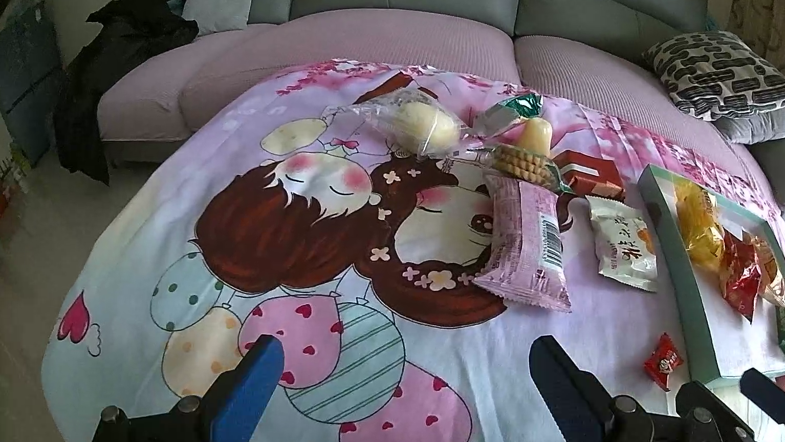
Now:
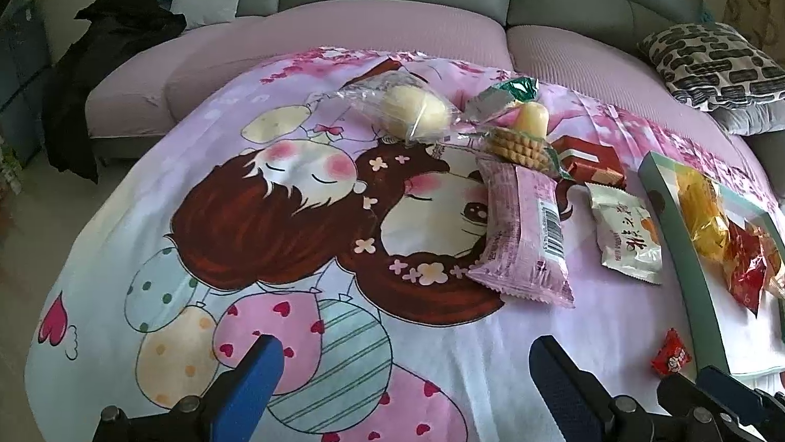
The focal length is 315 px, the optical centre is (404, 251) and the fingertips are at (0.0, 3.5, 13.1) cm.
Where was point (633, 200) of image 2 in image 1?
[631, 212]
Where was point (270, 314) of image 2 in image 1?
[293, 316]
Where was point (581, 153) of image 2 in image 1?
[582, 168]
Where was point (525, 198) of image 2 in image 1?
[527, 211]
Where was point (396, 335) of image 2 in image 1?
[409, 335]
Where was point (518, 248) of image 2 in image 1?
[520, 257]
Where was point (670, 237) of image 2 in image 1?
[666, 247]
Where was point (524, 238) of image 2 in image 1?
[525, 248]
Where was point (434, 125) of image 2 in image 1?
[444, 141]
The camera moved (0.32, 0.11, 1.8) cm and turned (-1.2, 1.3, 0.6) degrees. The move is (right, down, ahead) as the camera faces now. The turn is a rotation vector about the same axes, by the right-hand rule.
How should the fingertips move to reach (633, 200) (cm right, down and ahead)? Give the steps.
Same point in image 1: (631, 212)
Lens distortion: significant, but it mostly cancels in the depth
With the camera's turn undone = (631, 212) rotated by (1.2, -1.3, -0.6) degrees = (620, 204)
Parallax in x = 620 − 633 = -13 px
Pixels from centre = 620 − 404 = 216 px
Depth = (focal length × move right − pixels from centre × move ahead) / parallax = (315 × 0.32 − 216 × 1.8) / (-13) = (100.8 − 388.8) / (-13) = -288 / (-13) = 22.2 cm
Right of the camera ≈ 20.3 cm
Down from the camera ≈ -4.5 cm
From the fingertips = (right, down, depth) − fingertips = (20.3, -4.5, 22.2) − (0.0, 3.5, 13.1) = (20.3, -8.0, 9.1) cm
Is that point where the fingertips would close? no
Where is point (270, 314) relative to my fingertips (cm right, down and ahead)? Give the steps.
Same point in image 1: (293, 316)
Lens distortion: too large to triangulate
Depth ≈ 15.9 cm
Right of the camera ≈ -7.3 cm
Down from the camera ≈ 3.5 cm
From the fingertips = (right, down, depth) − fingertips = (-7.3, 3.5, 15.9) − (0.0, 3.5, 13.1) = (-7.3, 0.0, 2.8) cm
Is that point where the fingertips would close? no
